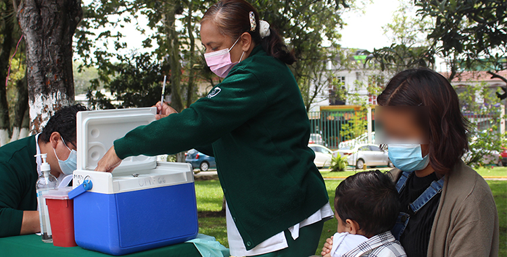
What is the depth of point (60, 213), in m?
1.922
